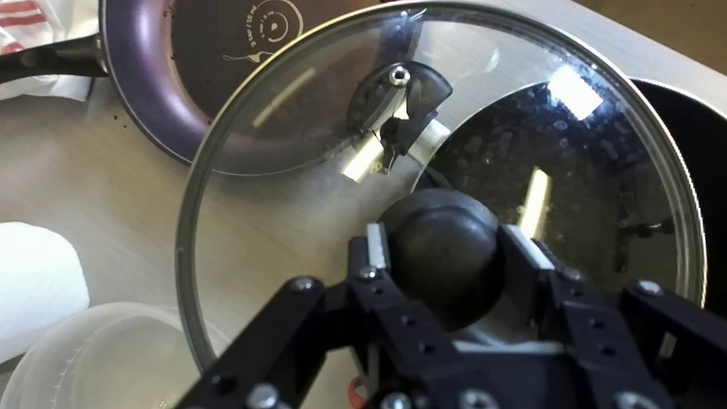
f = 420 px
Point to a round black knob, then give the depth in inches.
(446,255), 6.0 in
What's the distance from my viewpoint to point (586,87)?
It's about 8.5 in away.
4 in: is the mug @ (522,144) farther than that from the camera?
I don't see the mug anywhere in the frame.
